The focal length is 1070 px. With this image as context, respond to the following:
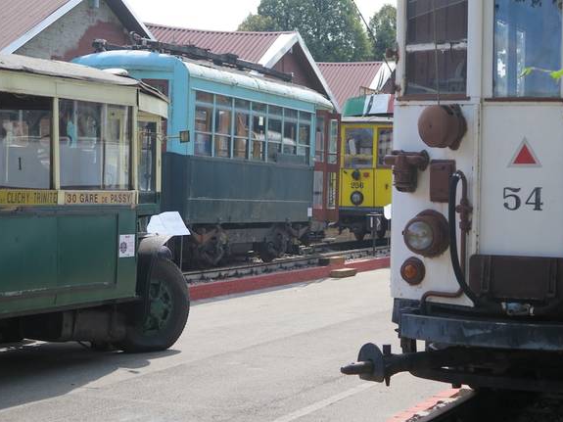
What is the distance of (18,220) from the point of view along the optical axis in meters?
8.22

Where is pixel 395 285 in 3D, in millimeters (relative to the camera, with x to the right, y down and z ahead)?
(673, 441, 6343)

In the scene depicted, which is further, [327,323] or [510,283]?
[327,323]

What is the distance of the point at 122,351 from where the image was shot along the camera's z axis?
32.9ft

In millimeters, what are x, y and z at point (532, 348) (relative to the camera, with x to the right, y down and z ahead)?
(1320, 722, 5642)

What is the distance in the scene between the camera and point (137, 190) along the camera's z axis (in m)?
9.63

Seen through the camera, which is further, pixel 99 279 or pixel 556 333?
pixel 99 279

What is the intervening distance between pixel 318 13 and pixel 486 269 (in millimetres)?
66800

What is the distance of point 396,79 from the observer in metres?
6.51

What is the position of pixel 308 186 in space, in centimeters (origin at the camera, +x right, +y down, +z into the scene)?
(52, -47, 2038)

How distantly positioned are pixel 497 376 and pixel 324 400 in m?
2.18

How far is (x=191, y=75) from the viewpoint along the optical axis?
16.1m

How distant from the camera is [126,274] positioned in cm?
939

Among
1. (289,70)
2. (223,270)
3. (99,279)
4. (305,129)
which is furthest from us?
(289,70)

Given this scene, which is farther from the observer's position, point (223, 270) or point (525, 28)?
point (223, 270)

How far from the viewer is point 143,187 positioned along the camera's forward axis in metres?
11.0

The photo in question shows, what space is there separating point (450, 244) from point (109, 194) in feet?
13.3

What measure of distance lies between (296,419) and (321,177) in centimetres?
1413

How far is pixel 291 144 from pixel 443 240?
532 inches

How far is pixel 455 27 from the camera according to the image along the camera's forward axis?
6325 mm

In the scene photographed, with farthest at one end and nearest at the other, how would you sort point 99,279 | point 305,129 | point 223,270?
point 305,129 → point 223,270 → point 99,279

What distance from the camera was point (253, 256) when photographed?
816 inches

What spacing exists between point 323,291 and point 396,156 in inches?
379
